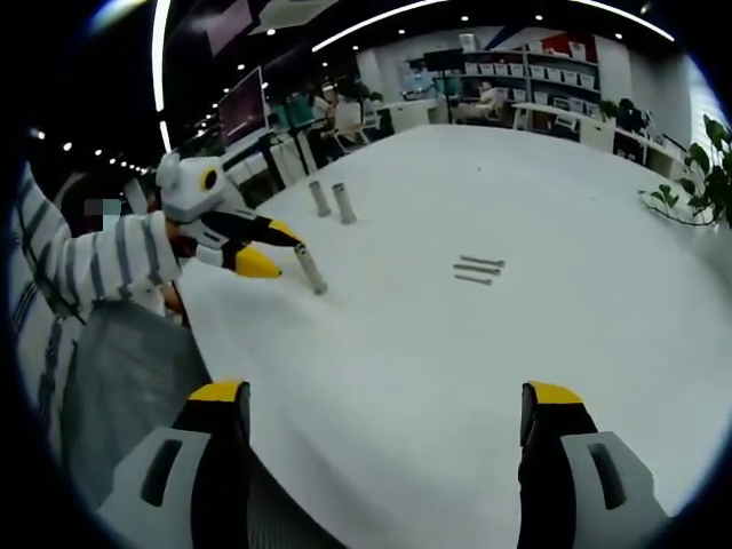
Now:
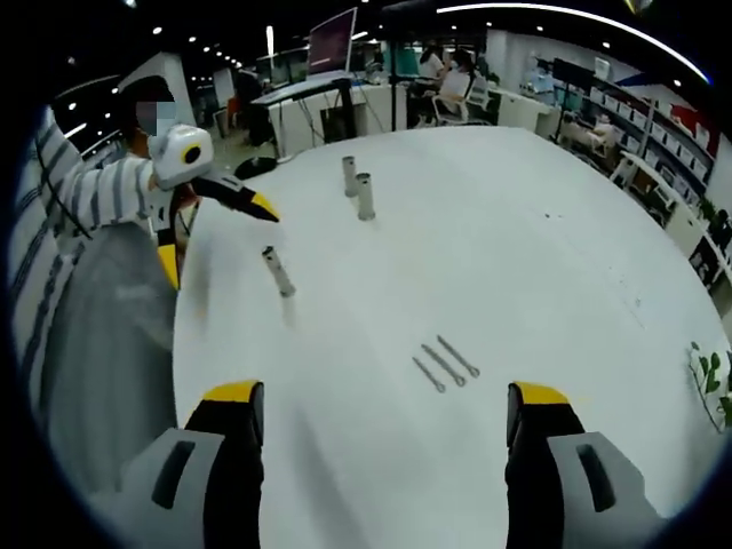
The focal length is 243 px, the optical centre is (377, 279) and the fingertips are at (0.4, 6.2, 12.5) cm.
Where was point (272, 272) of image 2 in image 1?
[304, 269]
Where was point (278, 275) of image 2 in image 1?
[310, 272]
